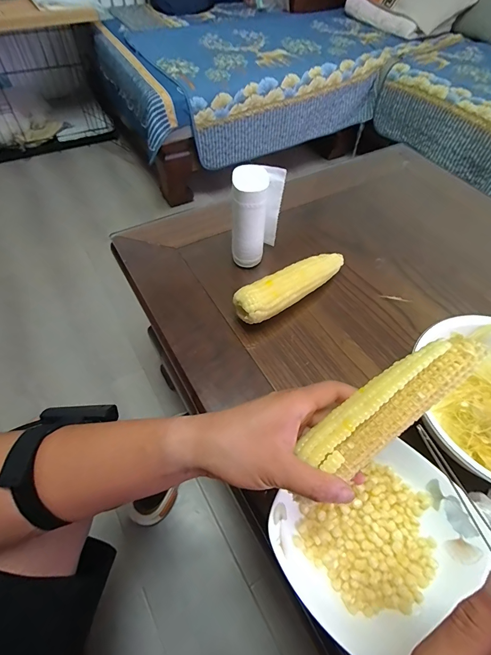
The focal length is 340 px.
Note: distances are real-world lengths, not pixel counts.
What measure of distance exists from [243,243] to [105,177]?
1.203 metres

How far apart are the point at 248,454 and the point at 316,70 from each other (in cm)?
146.2

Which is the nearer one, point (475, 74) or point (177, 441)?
point (177, 441)

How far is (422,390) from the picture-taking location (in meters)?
0.259

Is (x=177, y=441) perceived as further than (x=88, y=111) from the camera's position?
No

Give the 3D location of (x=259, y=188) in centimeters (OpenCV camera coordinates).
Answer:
(1.9, -18.9, 45.8)

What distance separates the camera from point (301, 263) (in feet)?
1.678

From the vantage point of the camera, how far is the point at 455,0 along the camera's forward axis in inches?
54.22

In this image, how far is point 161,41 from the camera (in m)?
1.229

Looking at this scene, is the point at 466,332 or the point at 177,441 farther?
the point at 466,332

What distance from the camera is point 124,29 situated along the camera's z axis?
1.325 metres

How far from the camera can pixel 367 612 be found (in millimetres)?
299

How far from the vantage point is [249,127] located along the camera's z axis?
4.182 feet

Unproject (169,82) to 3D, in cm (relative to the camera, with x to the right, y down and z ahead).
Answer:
(-24.6, -79.3, 109.4)

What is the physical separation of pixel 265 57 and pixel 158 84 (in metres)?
0.443

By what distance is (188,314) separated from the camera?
514 mm

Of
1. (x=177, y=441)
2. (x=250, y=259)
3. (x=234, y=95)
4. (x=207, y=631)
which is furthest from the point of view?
(x=234, y=95)

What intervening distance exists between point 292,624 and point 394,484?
0.537m

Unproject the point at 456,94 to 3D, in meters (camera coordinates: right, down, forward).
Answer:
(0.741, -0.820, 1.189)

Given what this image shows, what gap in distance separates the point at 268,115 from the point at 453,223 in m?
0.894

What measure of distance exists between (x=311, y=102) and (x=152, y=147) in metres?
0.670

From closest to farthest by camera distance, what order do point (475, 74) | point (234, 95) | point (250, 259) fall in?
point (250, 259) → point (234, 95) → point (475, 74)

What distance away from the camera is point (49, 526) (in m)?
0.290
